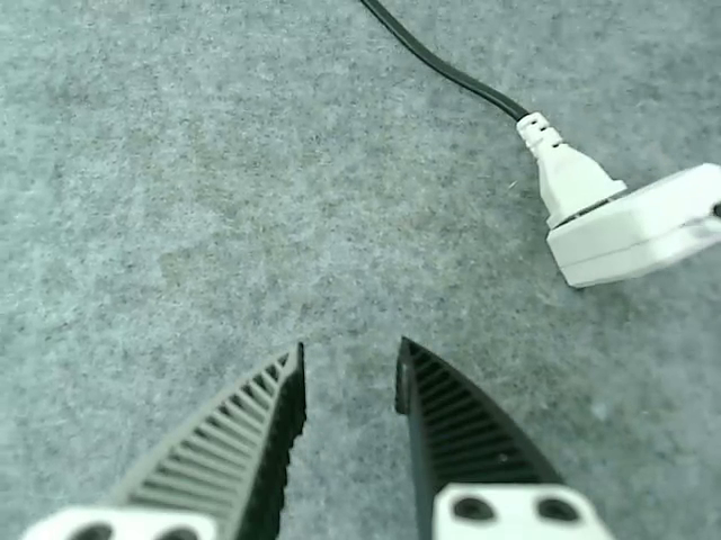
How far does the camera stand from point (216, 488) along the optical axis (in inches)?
3.25

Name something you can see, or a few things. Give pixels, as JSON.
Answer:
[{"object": "white plastic block", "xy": [635, 224]}]

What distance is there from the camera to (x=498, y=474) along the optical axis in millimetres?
78
